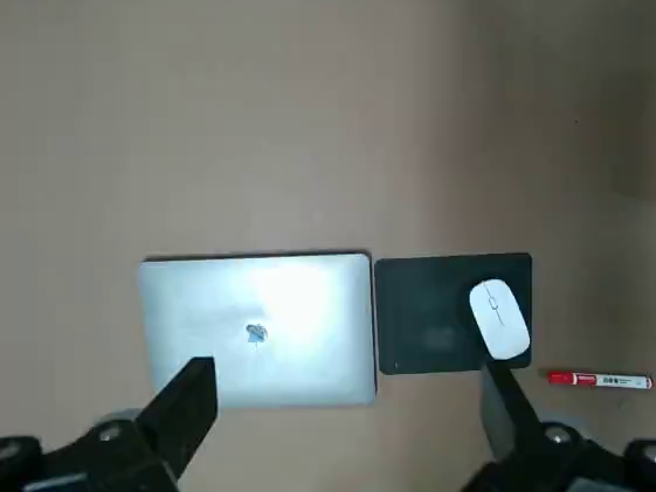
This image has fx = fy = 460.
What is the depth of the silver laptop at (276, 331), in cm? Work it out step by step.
Real size: about 30.4 cm
Endpoints: (146, 336), (371, 328)
Apparent size = sqrt((371 - 146)^2 + (336 - 328)^2) = 225 px
Distance from the camera = focal length * real size / apparent size = 460 * 30.4 / 225 = 62.2 cm
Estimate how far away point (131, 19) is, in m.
0.55
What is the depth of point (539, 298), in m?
0.61
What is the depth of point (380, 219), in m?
0.59
